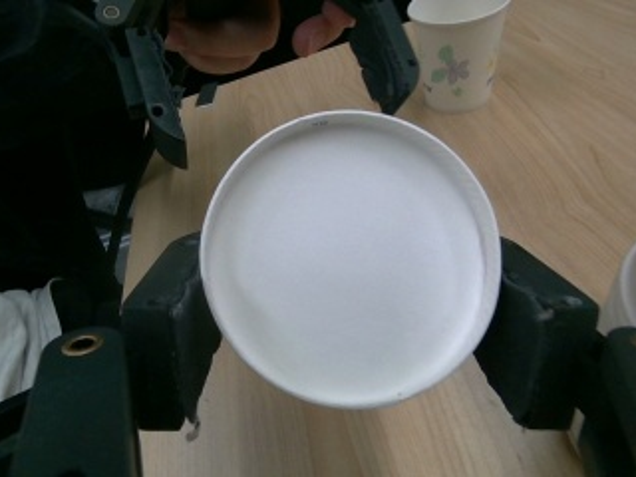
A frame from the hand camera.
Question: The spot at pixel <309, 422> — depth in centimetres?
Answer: Approximately 22.2 cm

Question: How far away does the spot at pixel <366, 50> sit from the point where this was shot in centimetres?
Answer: Approximately 17.2 cm

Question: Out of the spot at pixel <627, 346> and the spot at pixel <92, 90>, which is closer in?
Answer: The spot at pixel <627, 346>

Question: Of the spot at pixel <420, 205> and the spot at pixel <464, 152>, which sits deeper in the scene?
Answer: The spot at pixel <464, 152>

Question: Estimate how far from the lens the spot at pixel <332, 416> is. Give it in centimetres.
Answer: Approximately 22.1 cm

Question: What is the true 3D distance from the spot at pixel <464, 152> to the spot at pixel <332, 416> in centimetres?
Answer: Approximately 21.7 cm

